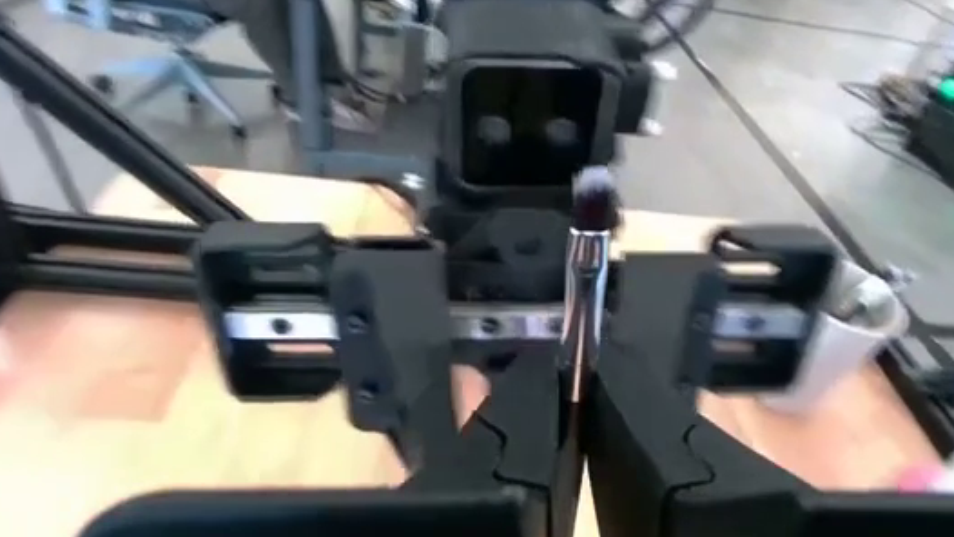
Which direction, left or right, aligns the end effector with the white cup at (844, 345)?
Right

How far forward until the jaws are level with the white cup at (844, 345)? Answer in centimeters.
27 centimeters

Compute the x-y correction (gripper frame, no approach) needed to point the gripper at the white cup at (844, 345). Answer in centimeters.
Right: 21 centimeters / down: 14 centimeters

